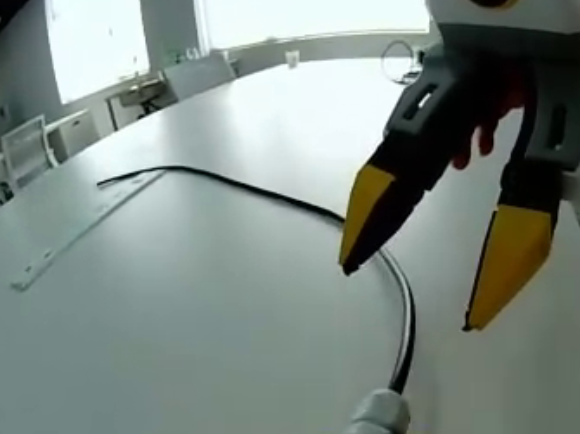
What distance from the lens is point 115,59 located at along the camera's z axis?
3.31m

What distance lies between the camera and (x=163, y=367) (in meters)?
0.22

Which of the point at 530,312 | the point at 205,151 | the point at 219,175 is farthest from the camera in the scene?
the point at 205,151

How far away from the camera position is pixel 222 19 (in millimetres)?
2683

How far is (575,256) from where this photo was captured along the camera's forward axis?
232mm

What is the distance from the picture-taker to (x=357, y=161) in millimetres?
468

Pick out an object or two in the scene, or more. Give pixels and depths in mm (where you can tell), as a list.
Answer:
- cable [407,324]
- gland [374,431]: 101 mm

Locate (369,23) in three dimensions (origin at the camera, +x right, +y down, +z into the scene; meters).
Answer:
(0.468, -1.350, 2.230)

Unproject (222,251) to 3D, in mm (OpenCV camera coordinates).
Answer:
(-62, 30, 332)

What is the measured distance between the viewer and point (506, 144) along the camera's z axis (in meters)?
0.47

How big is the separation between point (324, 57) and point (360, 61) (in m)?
0.81

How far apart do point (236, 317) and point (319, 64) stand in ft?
5.77

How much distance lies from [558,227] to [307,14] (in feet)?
8.50

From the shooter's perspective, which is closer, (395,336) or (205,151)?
(395,336)

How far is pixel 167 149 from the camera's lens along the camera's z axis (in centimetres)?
71.9

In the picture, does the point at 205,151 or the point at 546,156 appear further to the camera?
the point at 205,151

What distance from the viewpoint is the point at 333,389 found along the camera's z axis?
0.18m

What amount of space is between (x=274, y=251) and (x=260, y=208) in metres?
0.09
